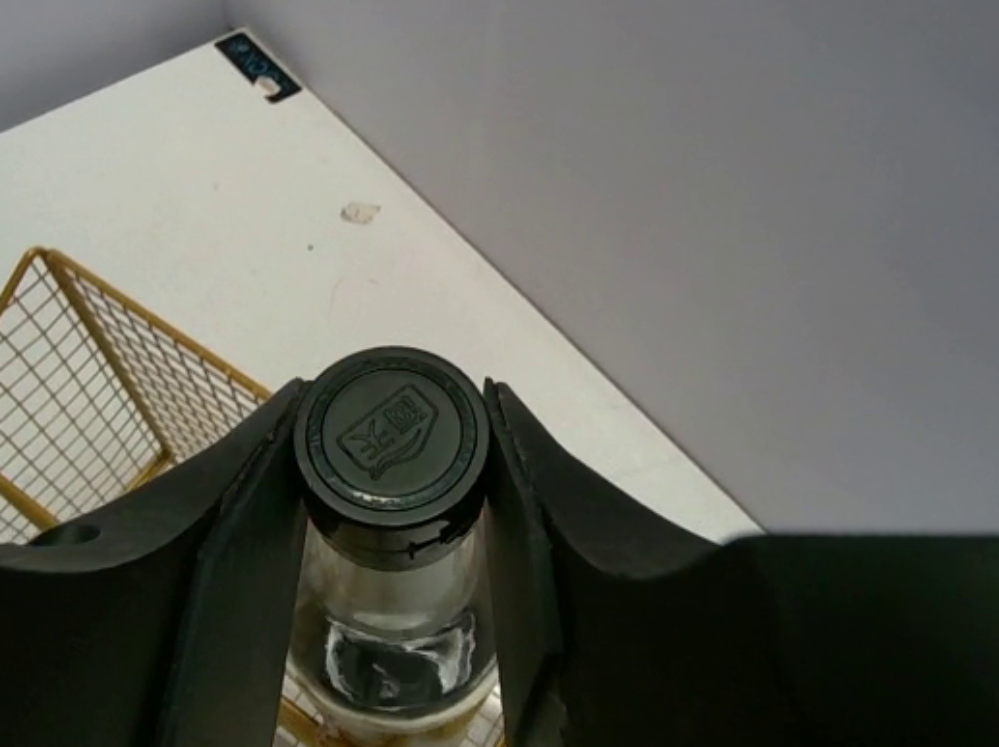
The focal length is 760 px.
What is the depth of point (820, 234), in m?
0.34
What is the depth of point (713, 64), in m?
0.34
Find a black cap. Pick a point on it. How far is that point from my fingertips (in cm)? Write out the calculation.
Where the fingertips would meet: pixel (399, 400), depth ≈ 14.9 cm
Black cap: pixel (395, 431), depth ≈ 11.6 cm
Forward = object depth − fingertip depth = 11.6 − 14.9 = -3.3 cm
Right of the fingertips ≈ 0.1 cm
Down from the fingertips ≈ 0.1 cm
Straight-line distance = √(forward² + right² + down²) = √((-3.3)² + 0.1² + 0.1²) = 3.3 cm
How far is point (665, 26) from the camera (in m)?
0.35
